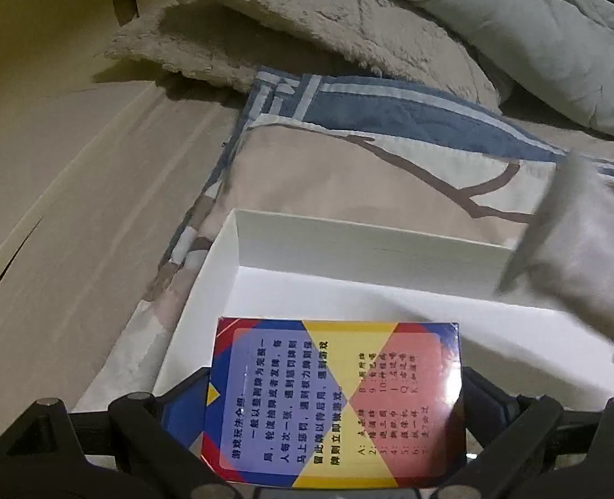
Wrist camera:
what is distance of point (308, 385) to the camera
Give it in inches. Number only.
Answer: 5.2
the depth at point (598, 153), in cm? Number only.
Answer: 46.9
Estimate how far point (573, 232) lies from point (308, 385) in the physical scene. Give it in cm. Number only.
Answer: 12.8
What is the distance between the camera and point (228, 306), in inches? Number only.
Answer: 10.8
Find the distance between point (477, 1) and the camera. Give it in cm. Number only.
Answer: 40.6
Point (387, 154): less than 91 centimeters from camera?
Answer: Yes.
